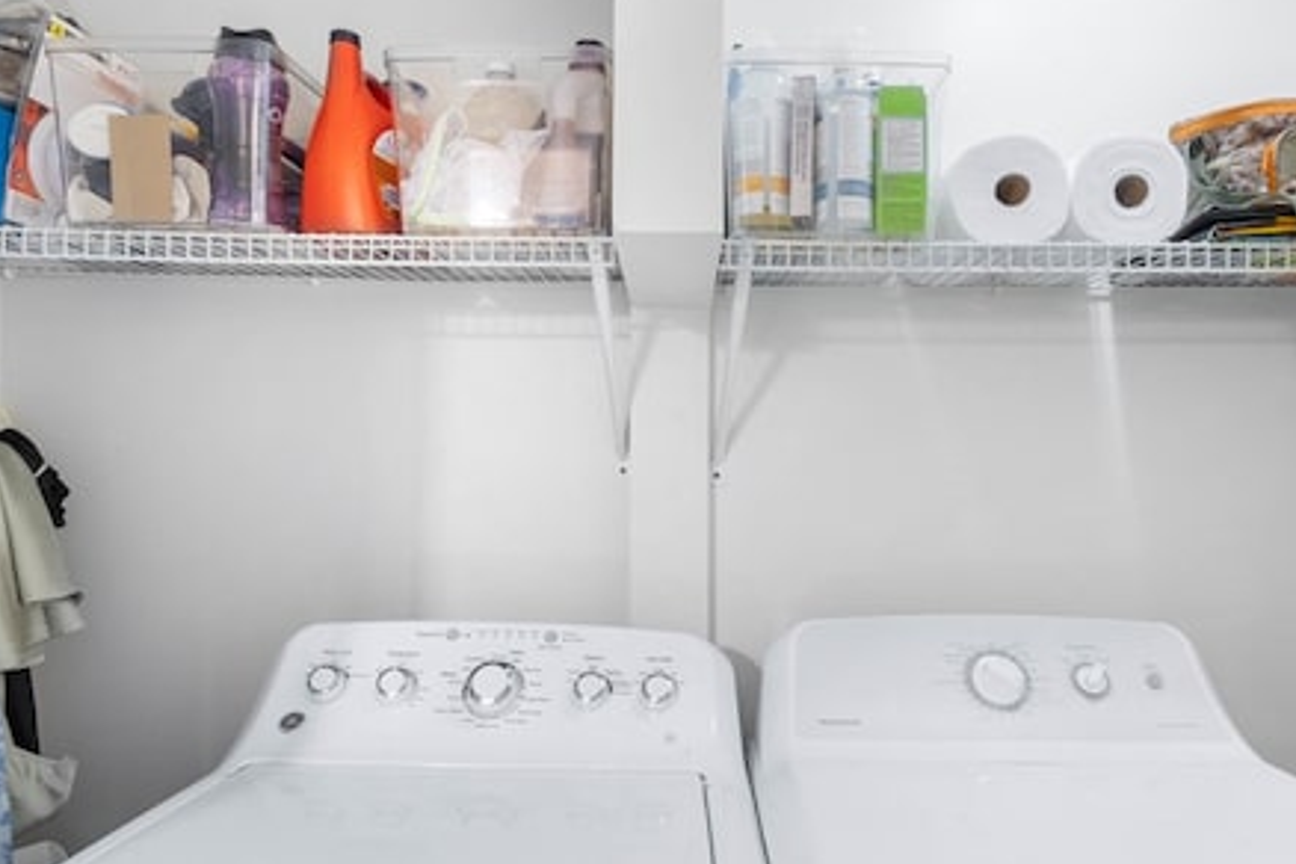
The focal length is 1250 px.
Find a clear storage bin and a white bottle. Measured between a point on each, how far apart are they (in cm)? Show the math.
Clear storage bin: at (143, 134), depth: about 139.9 cm
White bottle: at (575, 146), depth: about 143.1 cm
Difference across the image: about 48.2 cm
Depth difference = 143.1 - 139.9 = 3.2 cm
Distance = sqrt(difference across the image^2 + depth difference^2) = sqrt(48.2^2 + 3.2^2) = 48.3 cm
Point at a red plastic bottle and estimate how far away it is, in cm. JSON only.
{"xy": [344, 149], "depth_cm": 147.6}
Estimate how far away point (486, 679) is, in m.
1.46
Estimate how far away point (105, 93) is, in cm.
142.7
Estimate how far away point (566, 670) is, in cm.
147.9
